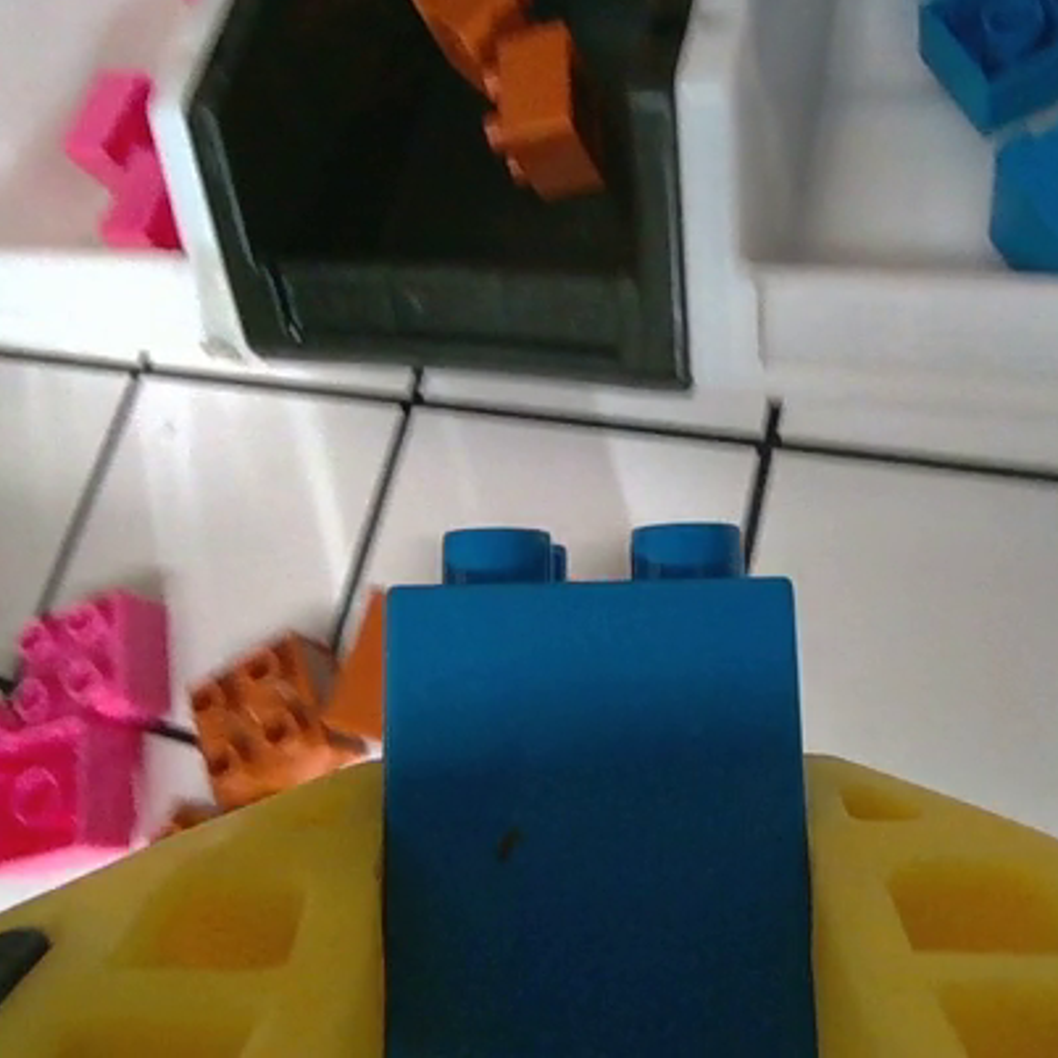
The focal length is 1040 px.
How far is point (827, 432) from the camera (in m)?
0.246
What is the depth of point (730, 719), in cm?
7.4
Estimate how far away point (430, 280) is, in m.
0.245
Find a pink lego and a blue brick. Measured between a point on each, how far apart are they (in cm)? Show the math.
Pink lego: at (93, 656), depth ≈ 26.6 cm
Blue brick: at (996, 32), depth ≈ 24.5 cm
Offset across the image ≈ 27.1 cm
Depth offset = 26.6 - 24.5 = 2.1 cm
Distance = √(offset across the image² + depth offset²) = √(27.1² + 2.1²) = 27.2 cm
